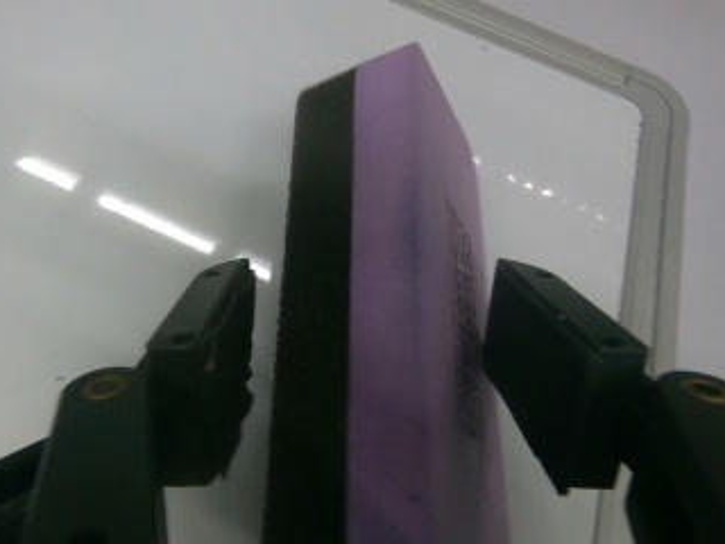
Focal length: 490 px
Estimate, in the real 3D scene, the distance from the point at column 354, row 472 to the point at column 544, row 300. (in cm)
Approximately 4.1 centimetres.
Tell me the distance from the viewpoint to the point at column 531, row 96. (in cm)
The camera is 18.3 centimetres from the point at column 531, row 96.
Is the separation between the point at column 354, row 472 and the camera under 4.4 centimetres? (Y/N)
N
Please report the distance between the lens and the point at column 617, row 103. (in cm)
I'd say 19.1 centimetres.
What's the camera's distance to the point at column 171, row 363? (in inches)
I'd estimate 2.5 inches.
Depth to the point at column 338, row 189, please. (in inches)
Around 3.8 inches.
